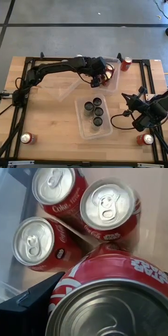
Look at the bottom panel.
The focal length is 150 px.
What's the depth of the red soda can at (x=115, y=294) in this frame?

6.6 centimeters.

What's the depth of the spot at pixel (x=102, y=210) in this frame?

14.6 centimeters.

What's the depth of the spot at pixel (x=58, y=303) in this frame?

6.8 centimeters.

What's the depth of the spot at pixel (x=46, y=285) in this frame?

8.2 centimeters.

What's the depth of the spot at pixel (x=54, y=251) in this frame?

16.4 centimeters.

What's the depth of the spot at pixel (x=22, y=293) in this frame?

7.4 centimeters.

